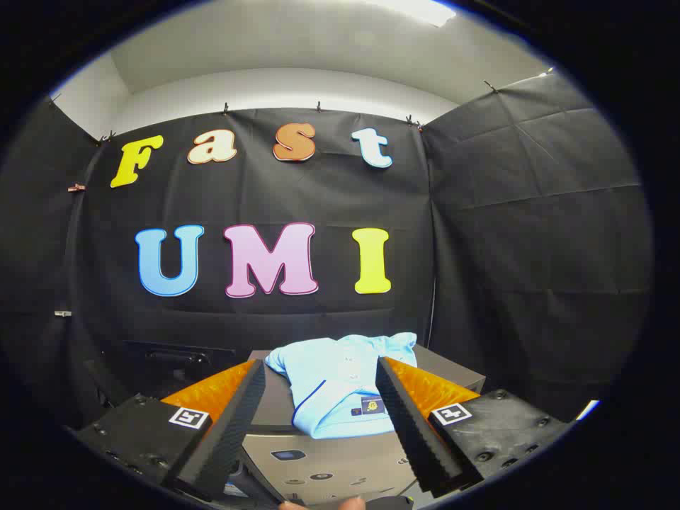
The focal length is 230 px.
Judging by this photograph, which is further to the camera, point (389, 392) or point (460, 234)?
point (460, 234)

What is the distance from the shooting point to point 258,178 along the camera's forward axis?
0.891m

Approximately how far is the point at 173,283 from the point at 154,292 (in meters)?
0.105

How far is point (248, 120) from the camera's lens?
91.3cm

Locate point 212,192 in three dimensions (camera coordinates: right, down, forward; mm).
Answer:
(-521, -306, 826)

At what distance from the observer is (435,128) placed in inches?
37.98

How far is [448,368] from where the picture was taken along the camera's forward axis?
0.347m

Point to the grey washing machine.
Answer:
[322, 464]

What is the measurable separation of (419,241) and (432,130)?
700 millimetres

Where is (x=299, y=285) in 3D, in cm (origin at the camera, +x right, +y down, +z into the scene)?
(-15.3, 13.0, 86.2)

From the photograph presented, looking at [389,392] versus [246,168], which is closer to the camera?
[389,392]

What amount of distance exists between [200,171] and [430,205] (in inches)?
41.71

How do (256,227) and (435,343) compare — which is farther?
(435,343)

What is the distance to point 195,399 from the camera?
72 millimetres

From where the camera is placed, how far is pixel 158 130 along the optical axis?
77.7cm

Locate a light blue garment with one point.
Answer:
[338,380]

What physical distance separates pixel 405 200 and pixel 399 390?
1.020m

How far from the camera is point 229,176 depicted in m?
0.857

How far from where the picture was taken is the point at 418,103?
4.036 ft
